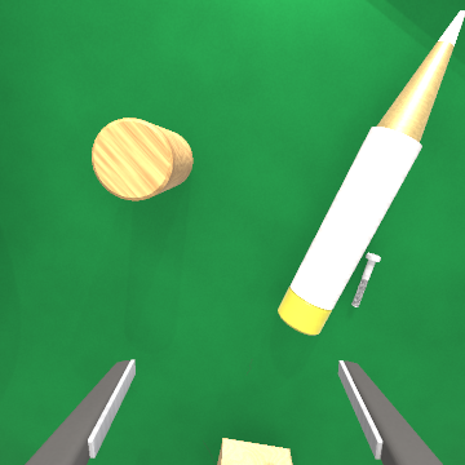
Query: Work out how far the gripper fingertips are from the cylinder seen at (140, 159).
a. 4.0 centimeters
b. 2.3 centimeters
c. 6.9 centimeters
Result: c.
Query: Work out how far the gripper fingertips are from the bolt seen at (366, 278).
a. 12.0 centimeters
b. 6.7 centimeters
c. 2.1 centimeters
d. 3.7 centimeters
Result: b.
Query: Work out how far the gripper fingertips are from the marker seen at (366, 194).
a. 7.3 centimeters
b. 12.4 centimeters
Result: a.
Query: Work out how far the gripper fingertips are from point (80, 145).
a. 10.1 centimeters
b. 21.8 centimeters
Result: a.
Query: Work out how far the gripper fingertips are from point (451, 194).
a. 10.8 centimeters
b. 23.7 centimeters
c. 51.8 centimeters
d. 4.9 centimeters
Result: a.
